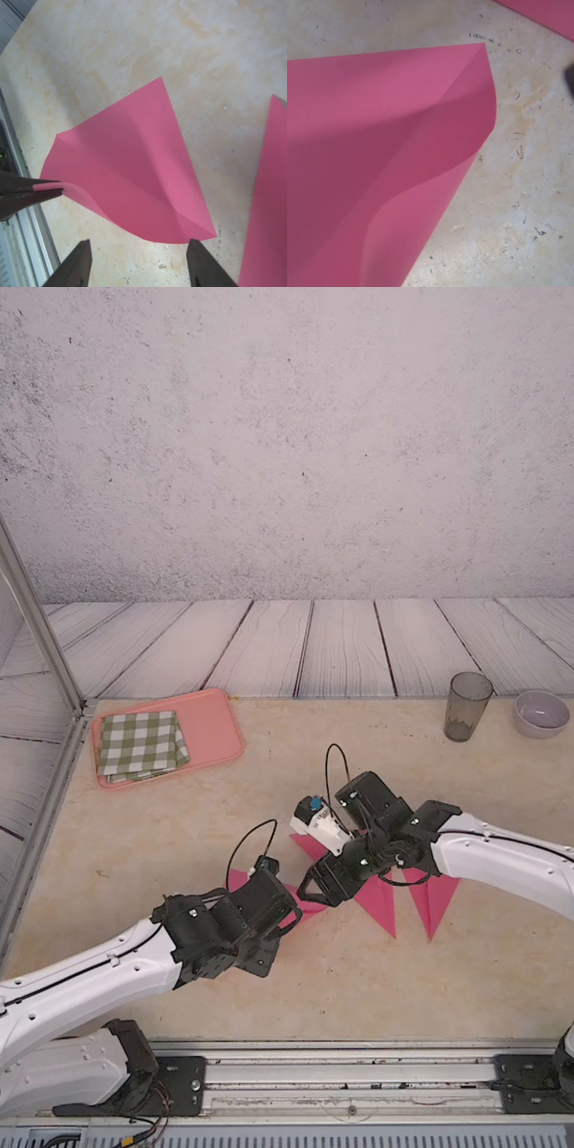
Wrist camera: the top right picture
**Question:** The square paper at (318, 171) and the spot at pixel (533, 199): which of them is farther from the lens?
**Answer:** spot at pixel (533, 199)

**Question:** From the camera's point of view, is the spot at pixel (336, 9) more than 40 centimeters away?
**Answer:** no

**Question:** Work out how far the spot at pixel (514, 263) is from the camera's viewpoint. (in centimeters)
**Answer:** 17.7

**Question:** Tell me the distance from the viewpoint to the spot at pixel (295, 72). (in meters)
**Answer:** 0.143

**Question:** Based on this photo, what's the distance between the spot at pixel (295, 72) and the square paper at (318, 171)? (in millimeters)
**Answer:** 60

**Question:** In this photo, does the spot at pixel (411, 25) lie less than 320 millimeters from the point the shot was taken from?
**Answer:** yes

